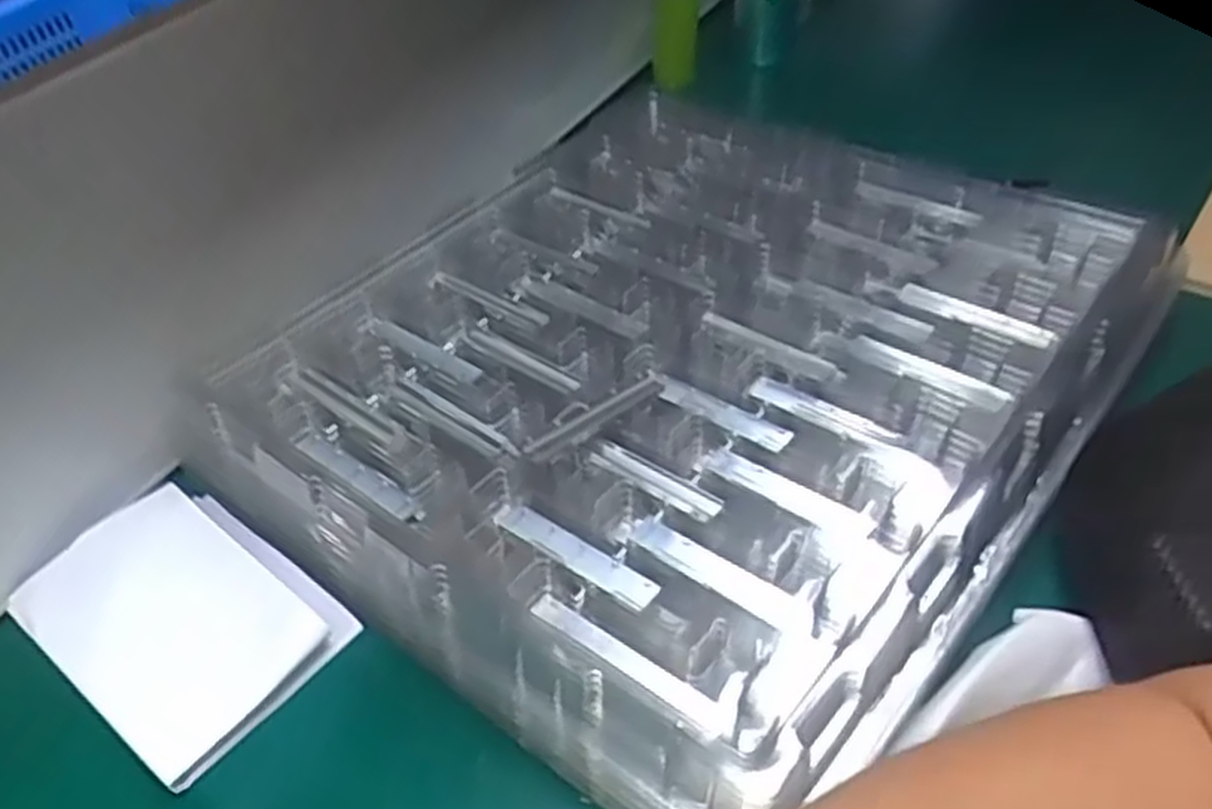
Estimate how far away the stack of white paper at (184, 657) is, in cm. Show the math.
Endpoints: (98, 521), (271, 712)
True size ≈ 12.8 cm
Size in the image = √((271 - 98)² + (712 - 521)²) = 258 px
Focal length ≈ 940 px
Distance = focal length · true size / size in the image = 940 · 12.8 / 258 = 46.6 cm
